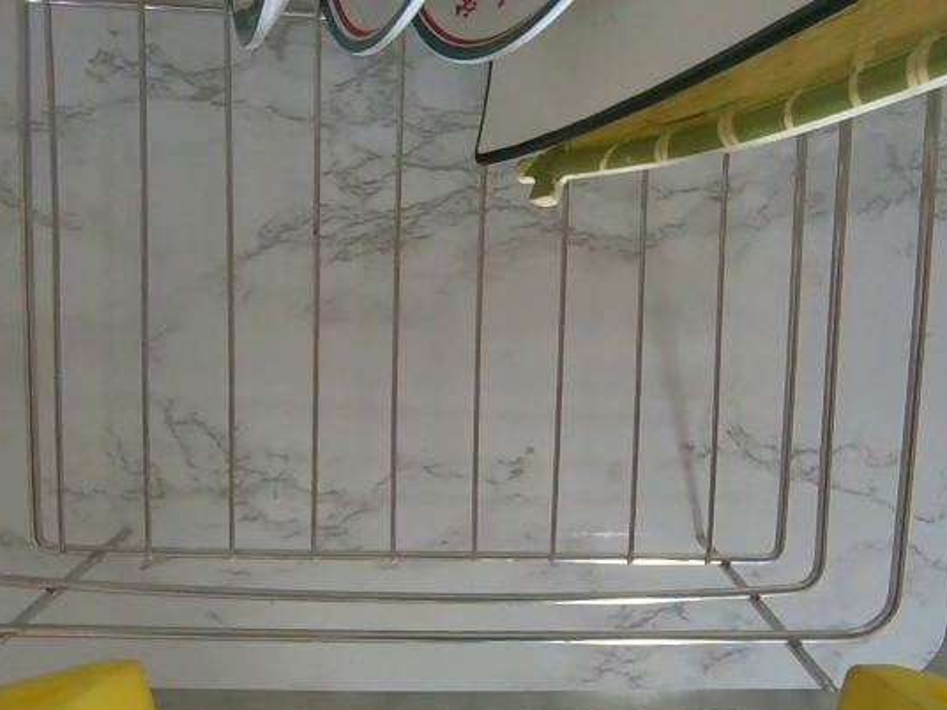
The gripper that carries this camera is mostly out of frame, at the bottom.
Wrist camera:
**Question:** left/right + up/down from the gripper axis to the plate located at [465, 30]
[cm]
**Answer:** The in-plane displacement from the gripper axis to the plate located at [465, 30] amounts to 1.0 centimeters left and 9.5 centimeters up.

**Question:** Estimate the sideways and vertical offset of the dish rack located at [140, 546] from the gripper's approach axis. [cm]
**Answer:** The gripper should go 14.3 centimeters left and 8.7 centimeters down.

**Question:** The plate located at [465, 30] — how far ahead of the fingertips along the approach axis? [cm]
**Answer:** The plate located at [465, 30] is 17.2 centimeters ahead.

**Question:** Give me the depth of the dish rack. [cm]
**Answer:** I'd say 27.8 centimeters.

